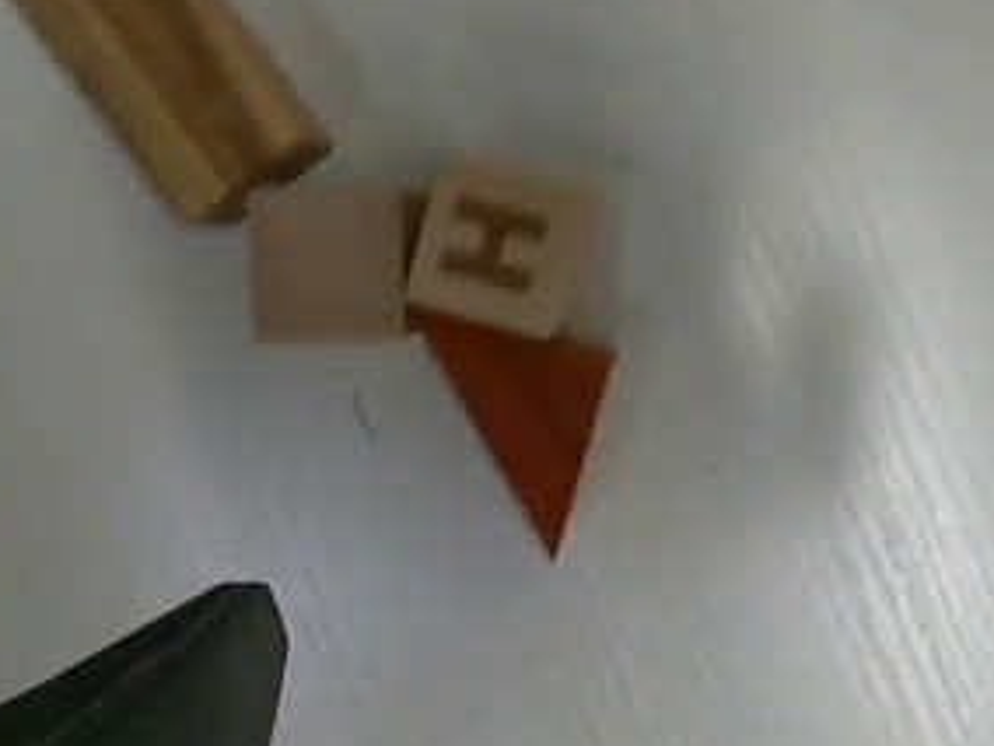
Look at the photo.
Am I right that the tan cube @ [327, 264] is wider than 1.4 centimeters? Yes.
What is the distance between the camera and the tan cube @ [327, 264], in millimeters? Looks like 265 millimeters.
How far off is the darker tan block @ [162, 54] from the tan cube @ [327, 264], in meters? 0.050 meters
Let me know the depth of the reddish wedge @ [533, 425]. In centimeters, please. 27.0 centimeters or so.
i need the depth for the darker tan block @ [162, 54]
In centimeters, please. The depth is 26.0 centimeters.
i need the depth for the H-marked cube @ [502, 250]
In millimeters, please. Roughly 264 millimeters.
